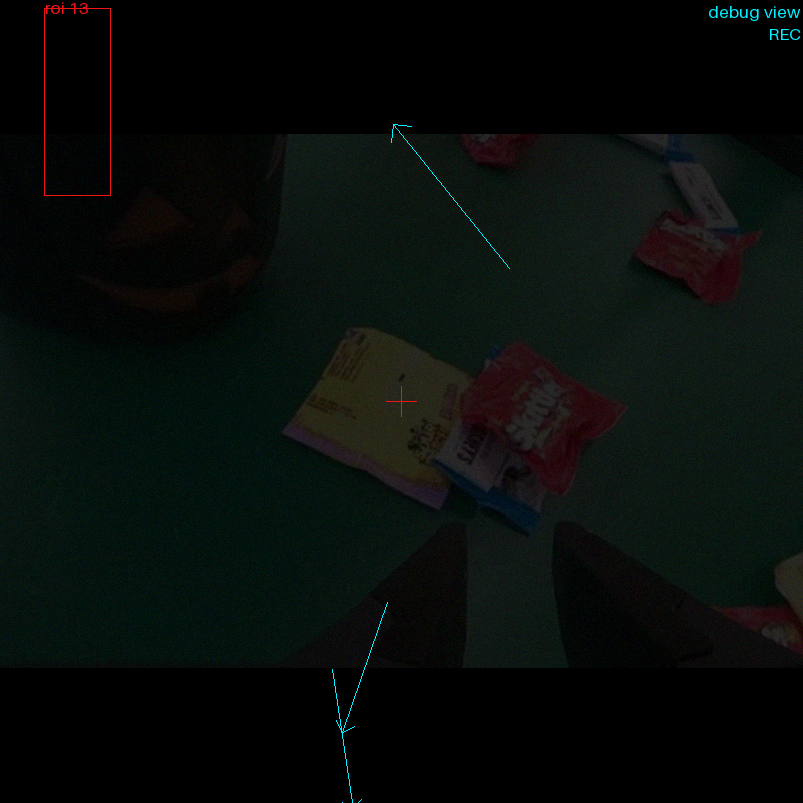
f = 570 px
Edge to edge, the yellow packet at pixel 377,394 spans 0.070m.
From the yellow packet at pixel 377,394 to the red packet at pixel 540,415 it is 0.082m.
